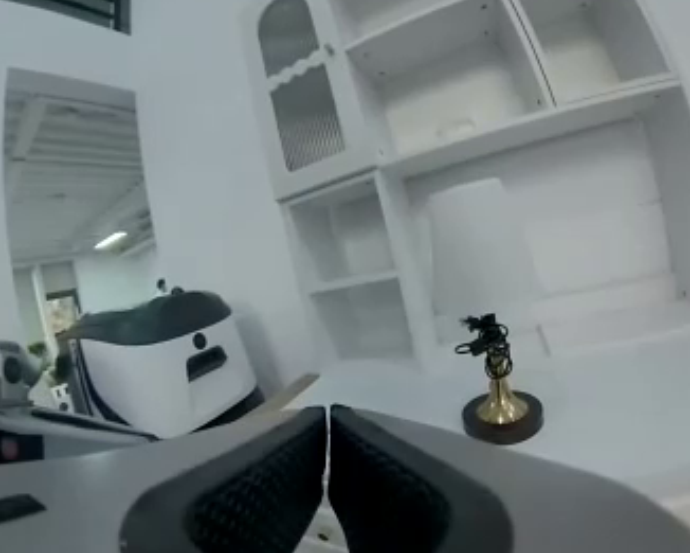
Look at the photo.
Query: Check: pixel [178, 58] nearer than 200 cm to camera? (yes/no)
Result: Yes.
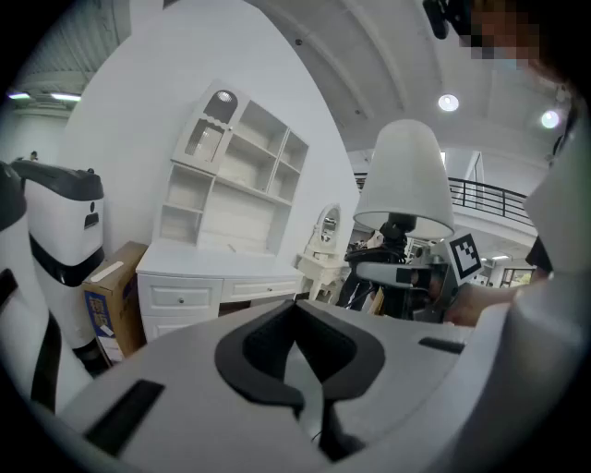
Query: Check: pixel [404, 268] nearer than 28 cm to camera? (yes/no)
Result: Yes.
